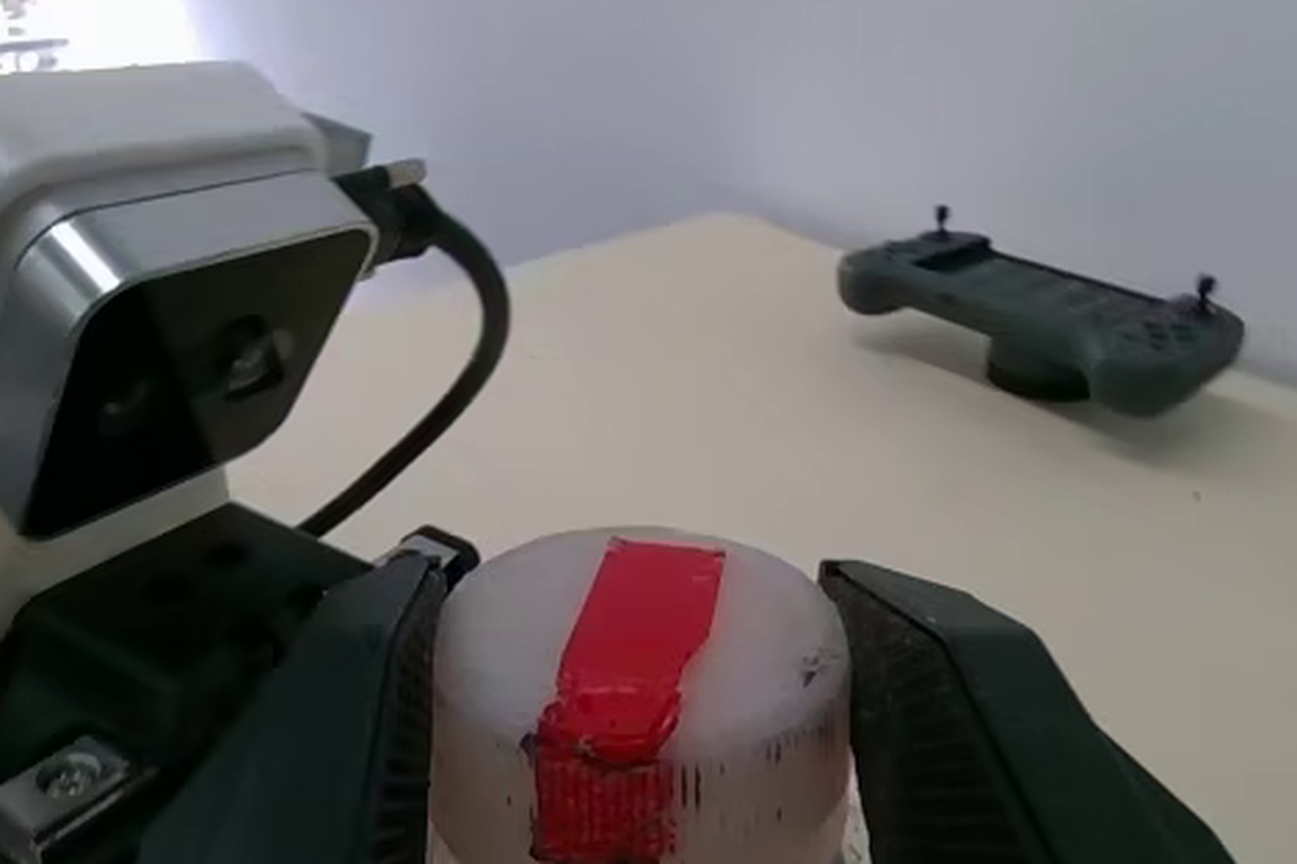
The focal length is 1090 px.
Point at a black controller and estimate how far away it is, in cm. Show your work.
Pixel: (1074, 338)
Edge pixels: (843, 265), (1227, 365)
Span in pixels = √((1227 - 843)² + (365 - 265)²) = 397 px
True span ≈ 20.5 cm
Depth = focal length · true span / span in pixels = 1090 · 20.5 / 397 = 56.3 cm
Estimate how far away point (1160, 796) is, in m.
0.066
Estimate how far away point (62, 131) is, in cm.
11.3
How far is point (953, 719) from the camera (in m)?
0.073
